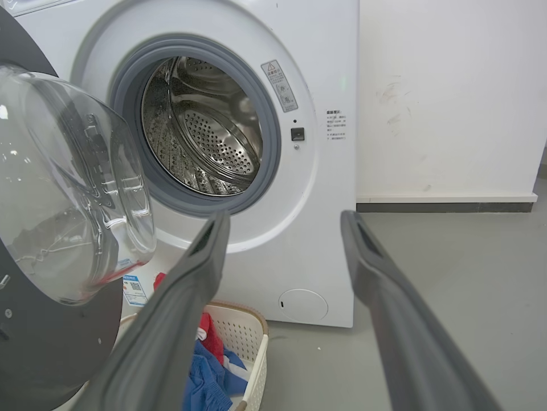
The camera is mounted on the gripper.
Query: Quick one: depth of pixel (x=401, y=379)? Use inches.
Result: 2.5 inches
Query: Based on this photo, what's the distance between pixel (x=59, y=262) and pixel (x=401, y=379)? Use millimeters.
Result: 313 millimeters
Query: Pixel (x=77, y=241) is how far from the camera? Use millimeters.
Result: 289 millimeters
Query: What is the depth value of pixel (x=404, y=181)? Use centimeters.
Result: 105.7 centimeters
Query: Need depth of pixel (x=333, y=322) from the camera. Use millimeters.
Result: 658 millimeters
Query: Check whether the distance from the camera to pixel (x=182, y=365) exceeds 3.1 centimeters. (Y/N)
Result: Y
